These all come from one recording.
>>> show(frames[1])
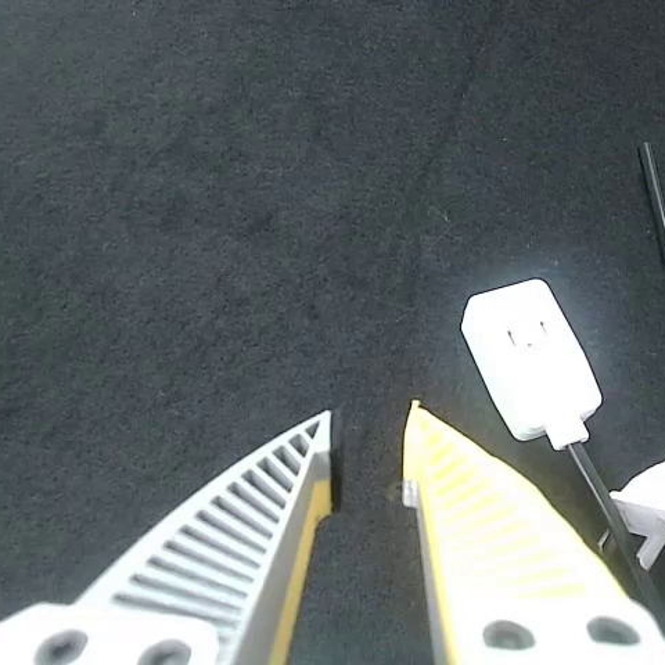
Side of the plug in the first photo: right.
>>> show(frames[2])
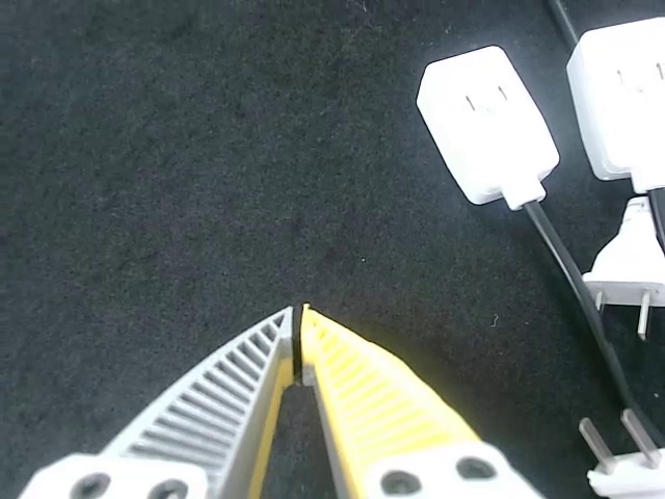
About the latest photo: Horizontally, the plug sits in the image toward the right.
